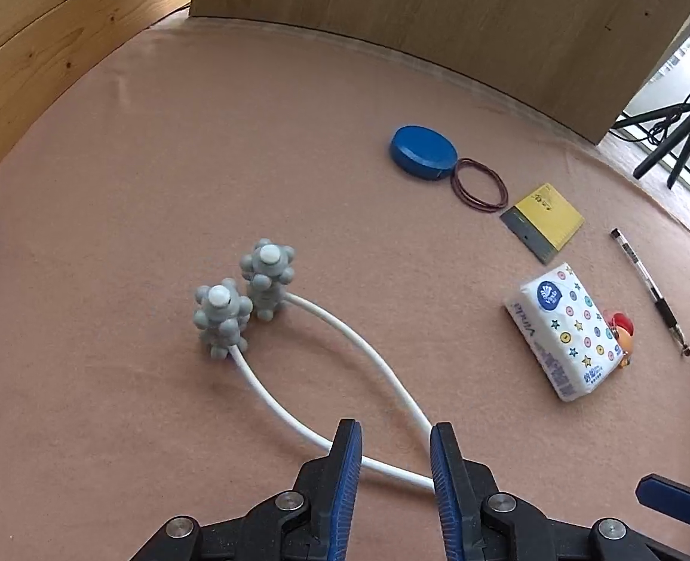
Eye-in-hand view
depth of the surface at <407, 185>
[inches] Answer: 9.6 inches
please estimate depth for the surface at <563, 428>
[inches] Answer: 7.0 inches
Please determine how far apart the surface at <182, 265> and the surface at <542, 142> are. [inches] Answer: 13.9 inches
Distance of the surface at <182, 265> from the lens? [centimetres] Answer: 18.2 centimetres
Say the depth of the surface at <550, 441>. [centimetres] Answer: 17.2 centimetres
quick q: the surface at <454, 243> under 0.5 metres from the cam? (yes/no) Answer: Yes
